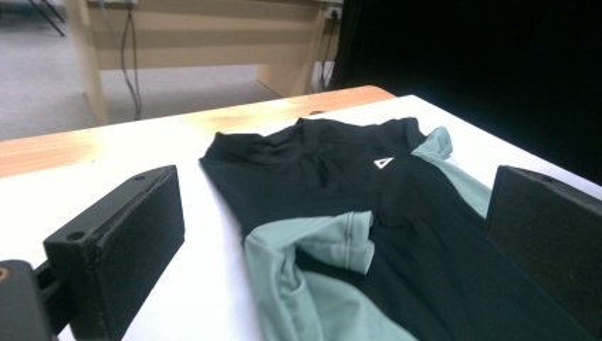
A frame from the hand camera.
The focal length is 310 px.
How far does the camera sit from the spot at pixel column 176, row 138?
About 404 mm.
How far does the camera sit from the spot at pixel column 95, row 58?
About 1255 mm.
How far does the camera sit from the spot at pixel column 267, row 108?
About 529 mm.
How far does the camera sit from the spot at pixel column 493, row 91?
About 818 mm.
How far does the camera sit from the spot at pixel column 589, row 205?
About 66 mm.
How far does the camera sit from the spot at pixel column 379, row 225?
About 272 mm.
